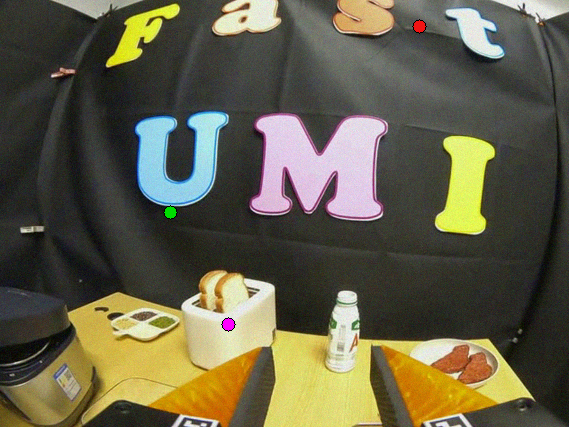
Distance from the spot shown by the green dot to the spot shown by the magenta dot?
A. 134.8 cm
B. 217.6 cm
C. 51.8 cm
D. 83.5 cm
C
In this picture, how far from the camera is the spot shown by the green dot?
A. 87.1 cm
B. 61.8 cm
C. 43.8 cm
A
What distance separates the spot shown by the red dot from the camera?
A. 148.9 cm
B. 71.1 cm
B
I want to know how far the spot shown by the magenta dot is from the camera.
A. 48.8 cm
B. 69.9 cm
A
